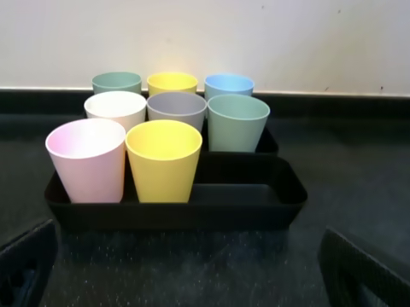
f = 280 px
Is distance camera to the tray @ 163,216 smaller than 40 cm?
Yes.
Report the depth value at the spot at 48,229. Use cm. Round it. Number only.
9
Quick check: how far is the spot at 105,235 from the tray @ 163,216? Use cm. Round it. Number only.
6
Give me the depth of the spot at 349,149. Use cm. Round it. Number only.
46
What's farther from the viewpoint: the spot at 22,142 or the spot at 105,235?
spot at 22,142
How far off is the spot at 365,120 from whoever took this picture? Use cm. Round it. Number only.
55
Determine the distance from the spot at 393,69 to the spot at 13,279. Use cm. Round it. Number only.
61
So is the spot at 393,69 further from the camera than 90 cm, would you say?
No.
